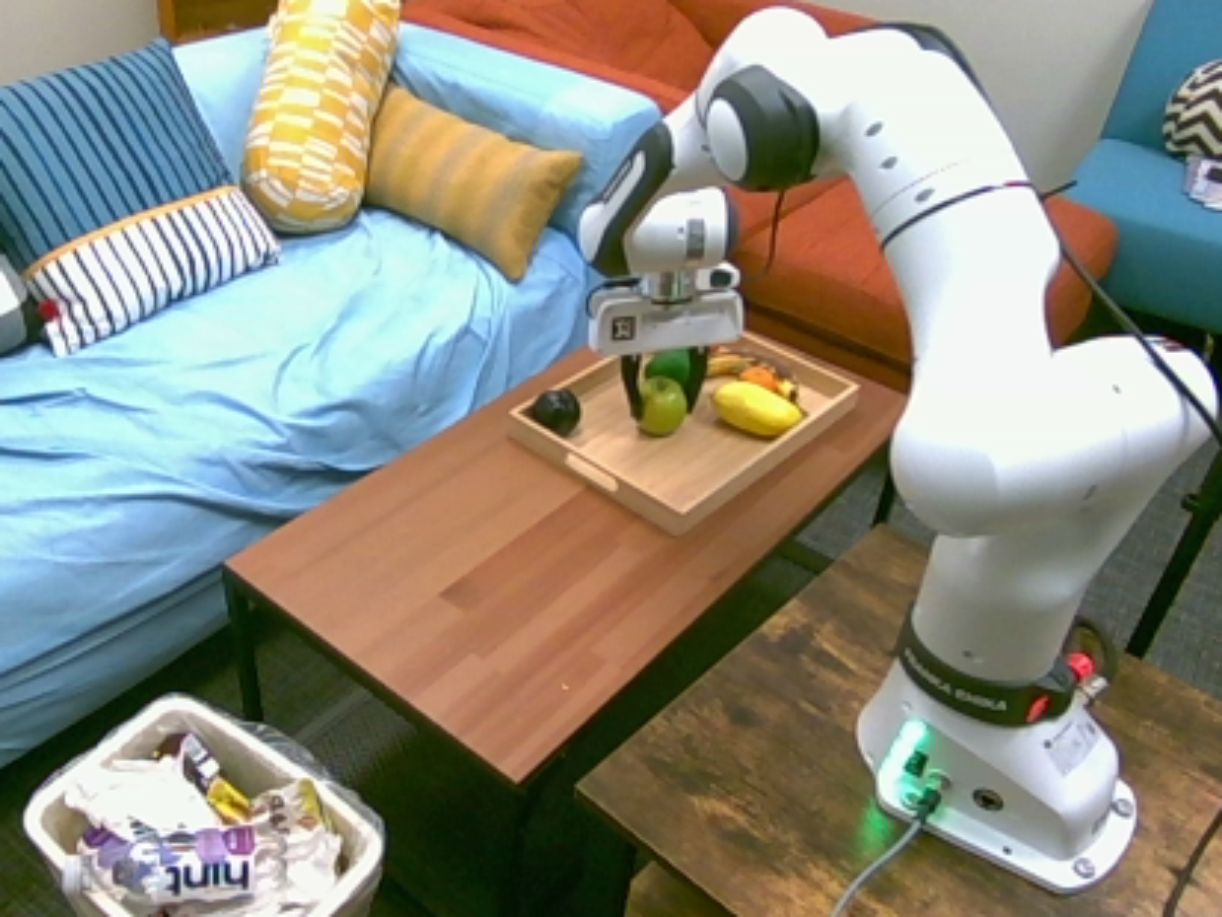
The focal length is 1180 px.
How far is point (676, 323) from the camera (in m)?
1.49
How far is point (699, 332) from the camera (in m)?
1.50
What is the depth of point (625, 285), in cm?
146.9
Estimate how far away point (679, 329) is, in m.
1.49
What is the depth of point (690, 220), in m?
1.32
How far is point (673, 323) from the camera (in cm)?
148.7
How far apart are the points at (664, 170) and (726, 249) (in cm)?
19.6
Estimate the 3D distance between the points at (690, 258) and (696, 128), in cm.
21.7
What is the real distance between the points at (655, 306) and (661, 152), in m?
0.32
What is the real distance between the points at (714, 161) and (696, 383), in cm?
44.4
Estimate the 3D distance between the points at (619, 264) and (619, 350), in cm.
18.8
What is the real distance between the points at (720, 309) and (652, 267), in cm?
19.7
